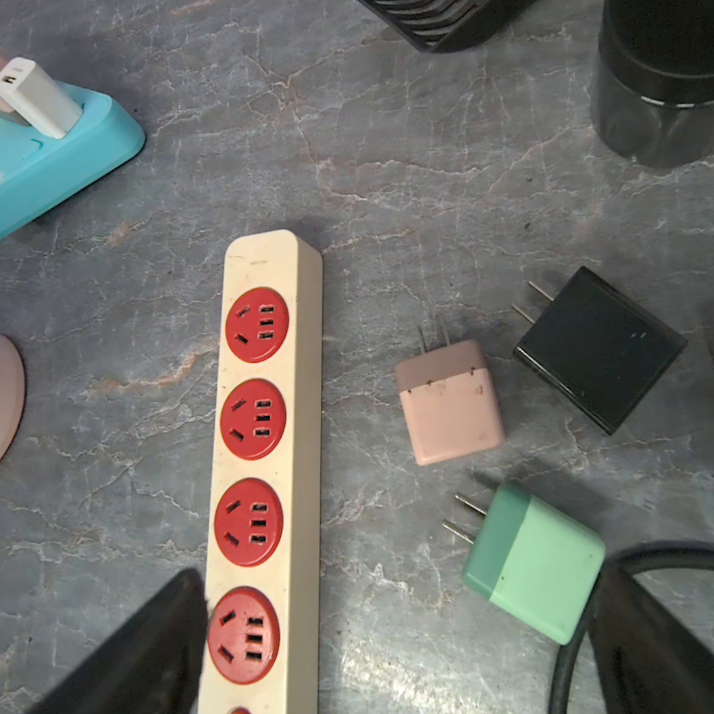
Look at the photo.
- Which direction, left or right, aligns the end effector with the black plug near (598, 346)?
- It's right for the black plug near (598, 346).
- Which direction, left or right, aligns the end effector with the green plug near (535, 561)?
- It's right for the green plug near (535, 561).
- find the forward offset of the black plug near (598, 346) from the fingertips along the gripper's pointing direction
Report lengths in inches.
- 4.2 in ahead.
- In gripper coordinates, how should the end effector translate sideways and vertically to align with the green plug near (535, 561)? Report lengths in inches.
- Move the gripper 2.1 in right and 2.5 in down.
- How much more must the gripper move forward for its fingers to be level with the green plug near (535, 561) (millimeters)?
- Close to 62 mm.
